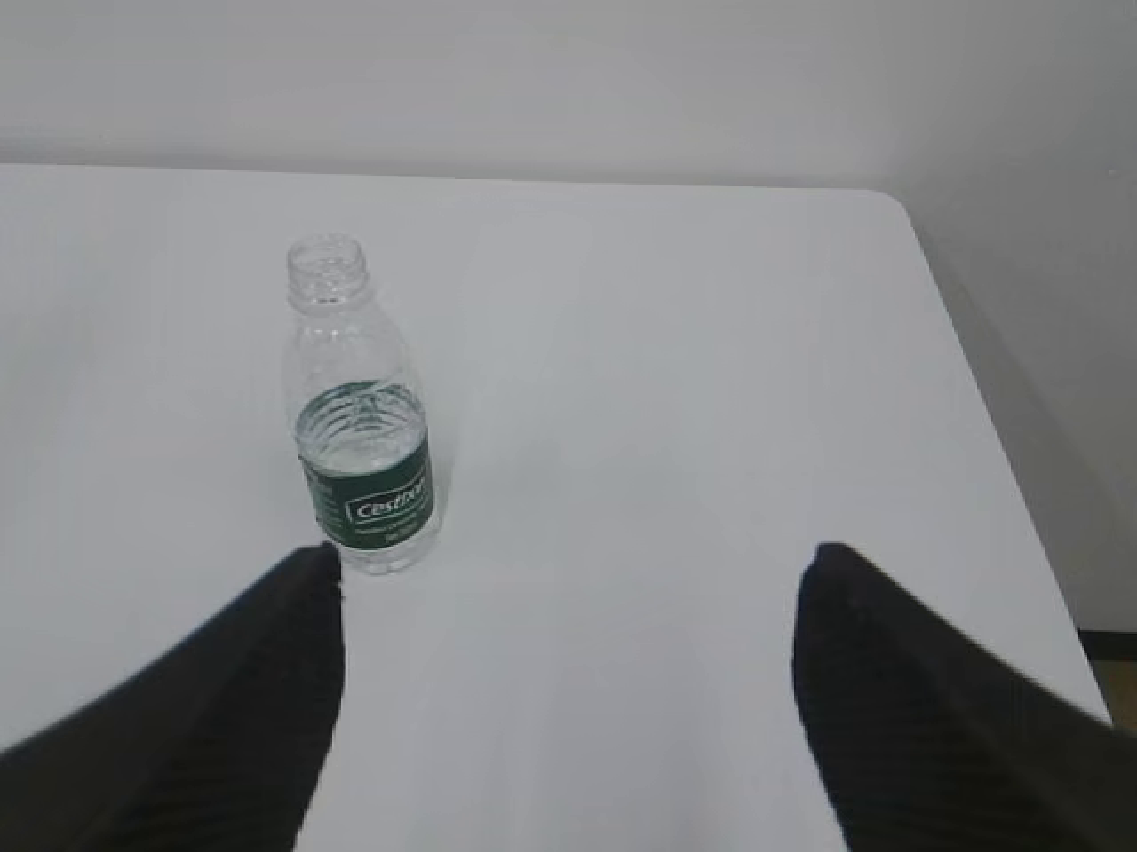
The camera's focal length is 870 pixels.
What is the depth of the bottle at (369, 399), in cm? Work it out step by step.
Physical size ≈ 5.6 cm
Endpoints: (288, 418), (418, 389)
Apparent size = √((418 − 288)² + (418 − 389)²) = 133 px
Distance from the camera = focal length × physical size ÷ apparent size = 870 × 5.6 ÷ 133 = 36.6 cm
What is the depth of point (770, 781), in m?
0.363
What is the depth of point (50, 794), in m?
0.069
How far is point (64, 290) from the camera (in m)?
0.581
